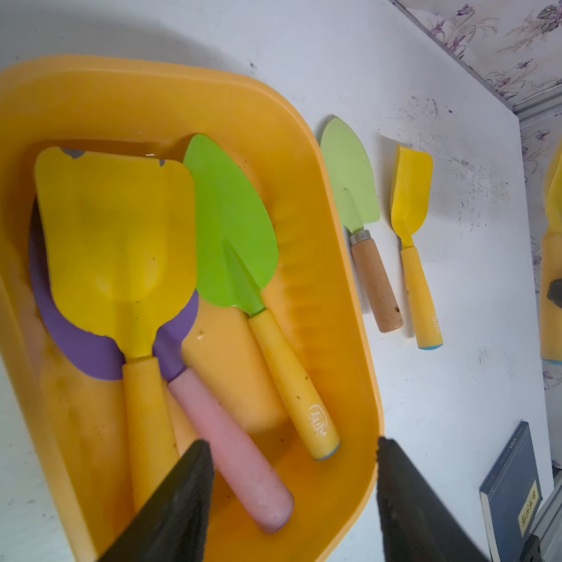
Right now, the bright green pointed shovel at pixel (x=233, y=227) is 15 cm from the gripper tips.
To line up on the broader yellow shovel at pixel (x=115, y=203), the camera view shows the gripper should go up.
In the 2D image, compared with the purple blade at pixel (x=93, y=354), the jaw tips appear lower.
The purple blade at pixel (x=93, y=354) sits 12 cm from the gripper's fingertips.
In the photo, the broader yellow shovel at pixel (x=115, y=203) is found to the left of the gripper.
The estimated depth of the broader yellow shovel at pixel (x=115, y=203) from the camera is 16 cm.
